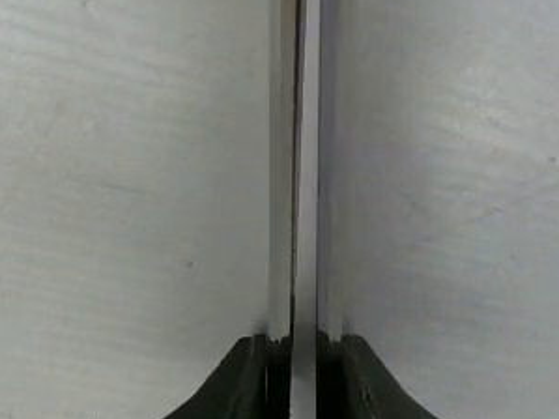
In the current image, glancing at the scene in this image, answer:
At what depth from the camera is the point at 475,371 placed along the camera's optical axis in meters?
0.152

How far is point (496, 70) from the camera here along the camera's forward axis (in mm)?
124

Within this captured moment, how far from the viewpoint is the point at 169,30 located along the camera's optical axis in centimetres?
12.4

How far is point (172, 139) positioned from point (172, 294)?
0.033 m

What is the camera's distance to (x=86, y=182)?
13.7 cm

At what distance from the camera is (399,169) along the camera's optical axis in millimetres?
133

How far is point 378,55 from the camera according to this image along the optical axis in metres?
0.123

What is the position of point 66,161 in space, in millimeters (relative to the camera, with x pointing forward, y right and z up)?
(135, -38, 8)

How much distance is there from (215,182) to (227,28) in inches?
1.10

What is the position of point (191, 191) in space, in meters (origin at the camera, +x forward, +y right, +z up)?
(0.137, -0.016, 0.003)

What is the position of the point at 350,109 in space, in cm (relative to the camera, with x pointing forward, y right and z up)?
(12.8, 1.2, 1.7)

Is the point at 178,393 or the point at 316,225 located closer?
the point at 316,225

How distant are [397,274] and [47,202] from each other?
68 mm

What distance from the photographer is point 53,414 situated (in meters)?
0.162

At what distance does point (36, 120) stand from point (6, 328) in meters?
0.047

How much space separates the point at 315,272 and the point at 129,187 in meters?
0.038

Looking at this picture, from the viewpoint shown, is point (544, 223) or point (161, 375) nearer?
point (544, 223)

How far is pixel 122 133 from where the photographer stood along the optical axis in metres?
0.132

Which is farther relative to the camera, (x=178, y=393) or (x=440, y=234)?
(x=178, y=393)

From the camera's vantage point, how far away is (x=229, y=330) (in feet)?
0.492

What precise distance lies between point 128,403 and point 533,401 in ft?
0.289
